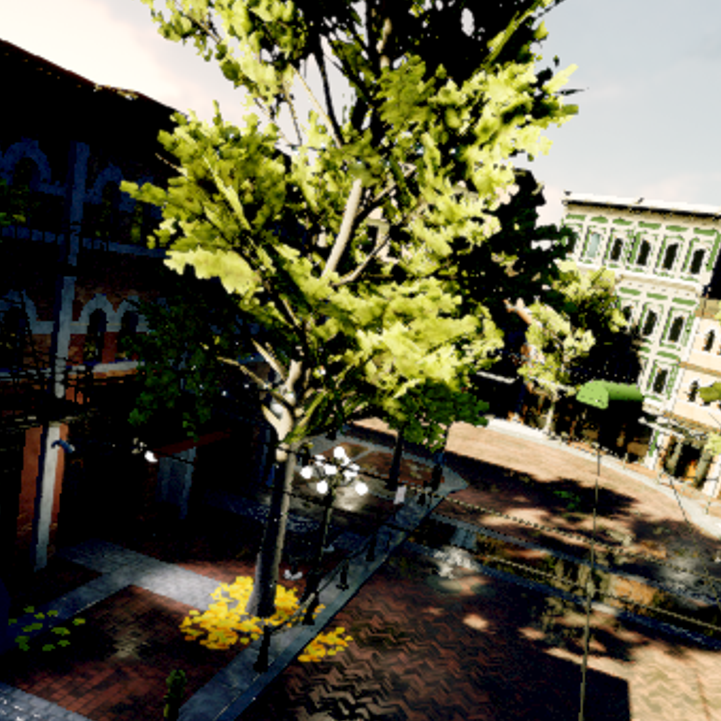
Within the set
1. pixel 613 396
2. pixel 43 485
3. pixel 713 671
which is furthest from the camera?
pixel 613 396

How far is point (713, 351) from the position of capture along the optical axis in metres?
34.6

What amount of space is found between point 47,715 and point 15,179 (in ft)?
28.5

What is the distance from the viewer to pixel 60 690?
1071 centimetres

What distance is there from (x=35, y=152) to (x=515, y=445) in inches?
1141

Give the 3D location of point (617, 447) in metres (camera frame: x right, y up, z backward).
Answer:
(15.91, -5.49, -40.14)

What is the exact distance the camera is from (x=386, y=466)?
87.9 feet

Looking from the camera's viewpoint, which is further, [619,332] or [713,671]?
[619,332]

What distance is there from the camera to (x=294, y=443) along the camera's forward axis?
13047 mm

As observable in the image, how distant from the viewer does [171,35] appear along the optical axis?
1458 centimetres

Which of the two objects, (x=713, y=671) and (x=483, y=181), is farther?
(x=713, y=671)

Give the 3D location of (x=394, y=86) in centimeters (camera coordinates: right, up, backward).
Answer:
(50, 349, -933)

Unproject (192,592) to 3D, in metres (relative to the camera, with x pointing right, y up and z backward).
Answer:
(-3.53, -5.02, -14.40)

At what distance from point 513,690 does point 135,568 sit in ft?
28.0

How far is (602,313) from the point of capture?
36.9 m

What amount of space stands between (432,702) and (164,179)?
12.2 metres

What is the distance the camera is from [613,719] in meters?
12.5

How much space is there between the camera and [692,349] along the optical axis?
35735 millimetres

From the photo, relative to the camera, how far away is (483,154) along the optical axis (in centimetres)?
973

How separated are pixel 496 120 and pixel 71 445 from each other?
32.9 ft

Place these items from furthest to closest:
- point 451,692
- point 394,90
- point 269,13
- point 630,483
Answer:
point 630,483
point 451,692
point 269,13
point 394,90

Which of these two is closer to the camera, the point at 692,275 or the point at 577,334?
the point at 692,275

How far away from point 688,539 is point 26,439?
23.5 meters
